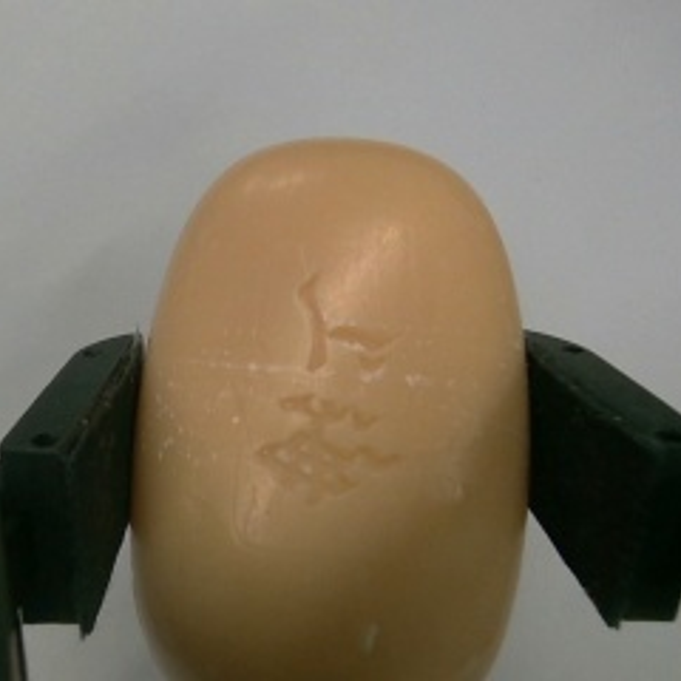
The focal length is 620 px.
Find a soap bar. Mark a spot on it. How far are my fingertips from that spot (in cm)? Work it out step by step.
Where the fingertips would meet: at (311, 381), depth ≈ 11.4 cm
Soap bar: at (330, 455), depth ≈ 7.7 cm
Ahead = object depth - fingertip depth = 7.7 - 11.4 = -3.7 cm
Right of the fingertips ≈ -0.1 cm
Down from the fingertips ≈ 0.7 cm
Total distance = √(ahead² + right² + down²) = √((-3.7)² + (-0.1)² + 0.7²) = 3.8 cm
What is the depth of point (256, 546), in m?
0.075
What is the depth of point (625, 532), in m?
0.071
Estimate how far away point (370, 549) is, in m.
0.074
